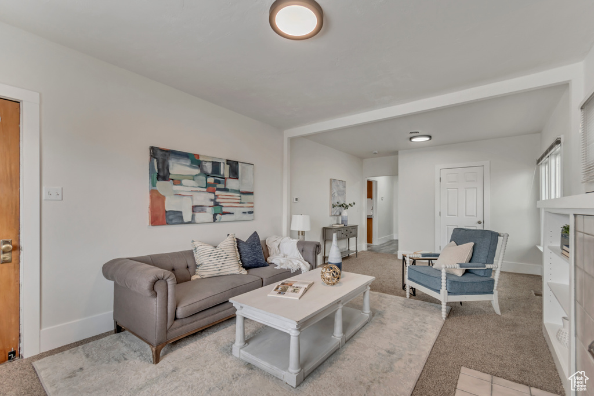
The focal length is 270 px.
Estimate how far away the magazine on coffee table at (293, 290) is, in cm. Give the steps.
Edge pixels: (267, 294), (313, 282)
Real span: about 40.4 cm
Span in the image = sqrt((313 - 267)^2 + (294 - 282)^2) = 48 px
Depth = focal length * real span / span in the image = 270 * 40.4 / 48 = 227.2 cm
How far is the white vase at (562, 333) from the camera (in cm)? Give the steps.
Edge pixels: (564, 316), (564, 347)
Real span: about 22.3 cm
Span in the image = 347 - 316 = 31 px
Depth = focal length * real span / span in the image = 270 * 22.3 / 31 = 194.2 cm
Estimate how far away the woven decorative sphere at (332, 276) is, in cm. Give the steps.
Edge pixels: (330, 264), (330, 285)
Real span: about 19.9 cm
Span in the image = 285 - 264 = 21 px
Depth = focal length * real span / span in the image = 270 * 19.9 / 21 = 255.9 cm
